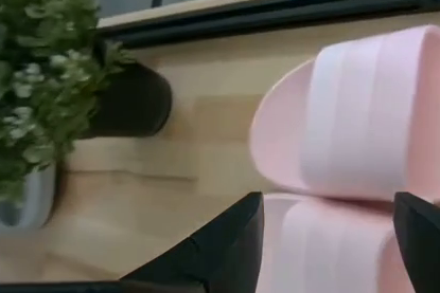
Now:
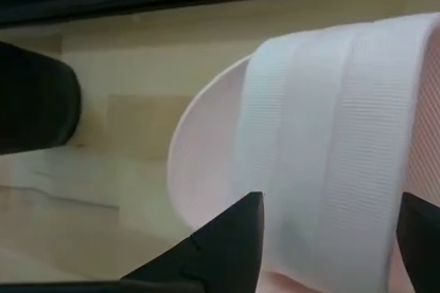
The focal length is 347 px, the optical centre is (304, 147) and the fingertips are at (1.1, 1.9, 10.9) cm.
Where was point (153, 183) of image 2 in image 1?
[229, 158]
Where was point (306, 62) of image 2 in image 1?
[351, 59]
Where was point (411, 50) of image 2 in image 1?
[415, 48]
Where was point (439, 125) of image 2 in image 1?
[436, 101]
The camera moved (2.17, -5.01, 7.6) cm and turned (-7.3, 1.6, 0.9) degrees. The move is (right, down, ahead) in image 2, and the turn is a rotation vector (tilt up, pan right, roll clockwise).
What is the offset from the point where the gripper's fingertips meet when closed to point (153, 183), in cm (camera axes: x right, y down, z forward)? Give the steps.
In image 1: (229, 158)
Lens distortion: small
Corrected for the turn = (229, 158) rotated by (7.3, -1.6, -0.9) degrees = (218, 115)
Shift in y = 115 − 183 = -68 px
Pixels from centre = 115 − 147 = -32 px
Depth = (focal length × move down − pixels from centre × move ahead) ÷ shift = (347 × (-5.01) − (-32) × 7.6) ÷ (-68) = (-1738.47 − (-243.2)) ÷ (-68) = -1495.27 ÷ (-68) = 22.0 cm
Right of the camera = (x − centre x) × depth ÷ focal length = (153 − 304) × 22.0 ÷ 347 = -9.6 cm
Down from the camera = (y − centre y) × depth ÷ focal length = (183 − 147) × 22.0 ÷ 347 = 2.3 cm
Offset = (right, down, depth) − fingertips = (-9.6, 2.3, 22.0) − (1.1, 1.9, 10.9) = (-10.7, 0.4, 11.1) cm
Between the fingers? no
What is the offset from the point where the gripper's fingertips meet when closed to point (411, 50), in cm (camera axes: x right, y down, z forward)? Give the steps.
In image 1: (415, 48)
Lens distortion: small
Corrected for the turn = (415, 48) rotated by (7.3, -1.6, -0.9) degrees = (407, -3)
Shift in y = -3 − 50 = -53 px
Pixels from centre = -3 − 147 = -150 px
Depth = (focal length × move down − pixels from centre × move ahead) ÷ shift = (347 × (-5.01) − (-150) × 7.6) ÷ (-53) = (-1738.47 − (-1140)) ÷ (-53) = -598.47 ÷ (-53) = 11.3 cm
Right of the camera = (x − centre x) × depth ÷ focal length = (411 − 304) × 11.3 ÷ 347 = 3.5 cm
Down from the camera = (y − centre y) × depth ÷ focal length = (50 − 147) × 11.3 ÷ 347 = -3.2 cm
Offset = (right, down, depth) − fingertips = (3.5, -3.2, 11.3) − (1.1, 1.9, 10.9) = (2.4, -5.1, 0.4) cm
Between the fingers? no
